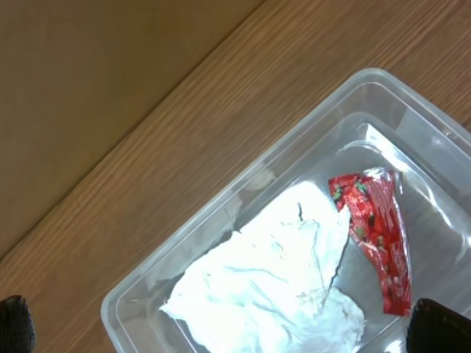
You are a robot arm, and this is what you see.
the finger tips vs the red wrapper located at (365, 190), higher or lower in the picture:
Lower.
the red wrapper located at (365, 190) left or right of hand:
Right.
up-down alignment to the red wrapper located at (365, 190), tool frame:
9.6 centimeters down.
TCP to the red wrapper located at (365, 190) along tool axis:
25.9 centimeters.
